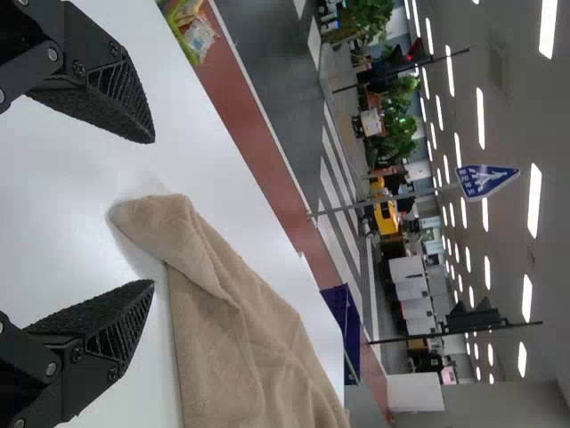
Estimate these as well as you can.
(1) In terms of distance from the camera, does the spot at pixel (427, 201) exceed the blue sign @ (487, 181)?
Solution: Yep.
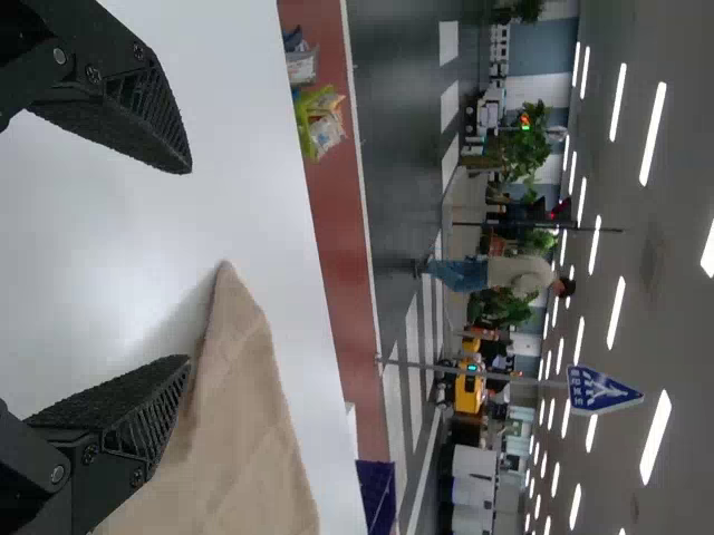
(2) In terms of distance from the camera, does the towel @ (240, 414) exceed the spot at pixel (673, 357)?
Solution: Nope.
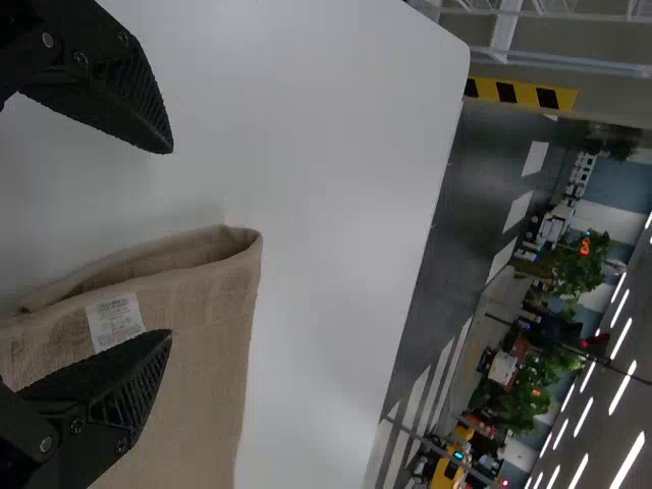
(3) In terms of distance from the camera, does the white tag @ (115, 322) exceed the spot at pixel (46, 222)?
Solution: Yep.
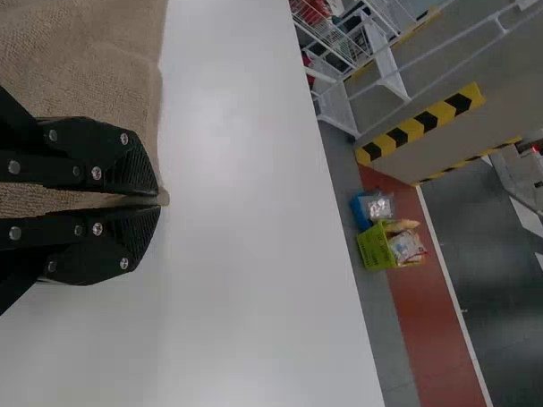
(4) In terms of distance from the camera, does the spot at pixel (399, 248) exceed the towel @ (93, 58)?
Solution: Yep.
